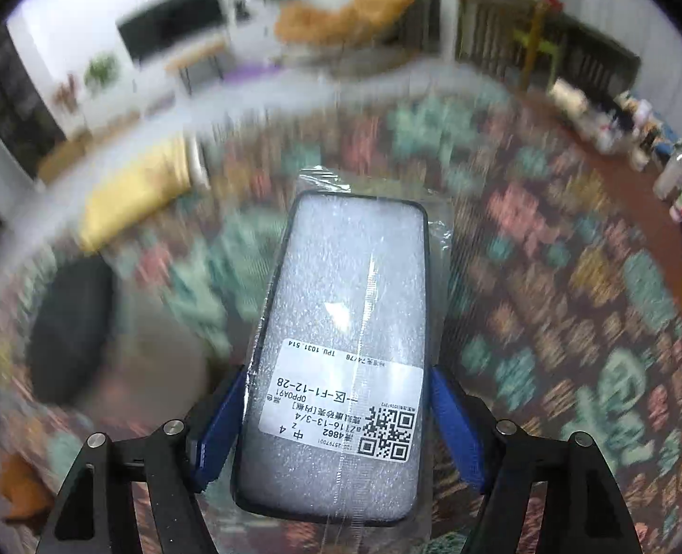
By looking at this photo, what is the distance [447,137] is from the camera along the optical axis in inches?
12.30

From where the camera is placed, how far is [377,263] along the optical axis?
0.130 metres

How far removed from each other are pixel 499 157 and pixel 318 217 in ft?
0.900

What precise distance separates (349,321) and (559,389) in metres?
0.186

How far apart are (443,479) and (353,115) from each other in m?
0.410

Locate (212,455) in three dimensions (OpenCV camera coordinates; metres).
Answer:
(-0.036, 0.050, 0.065)

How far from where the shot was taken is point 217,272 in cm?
24.7

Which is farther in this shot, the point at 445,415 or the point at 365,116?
the point at 365,116

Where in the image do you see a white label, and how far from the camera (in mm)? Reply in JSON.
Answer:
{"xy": [325, 408], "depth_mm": 96}

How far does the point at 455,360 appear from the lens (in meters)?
0.191

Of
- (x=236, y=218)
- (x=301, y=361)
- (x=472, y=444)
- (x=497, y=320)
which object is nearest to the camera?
(x=472, y=444)

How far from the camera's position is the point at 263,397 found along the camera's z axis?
0.097 m

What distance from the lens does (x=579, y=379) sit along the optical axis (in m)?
0.165

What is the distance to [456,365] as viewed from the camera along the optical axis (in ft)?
0.619

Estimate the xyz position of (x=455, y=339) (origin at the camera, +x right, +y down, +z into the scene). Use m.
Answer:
(0.084, 0.045, 0.198)

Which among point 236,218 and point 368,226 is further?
point 236,218

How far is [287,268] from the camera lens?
12.6 cm

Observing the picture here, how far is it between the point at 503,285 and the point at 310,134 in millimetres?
281
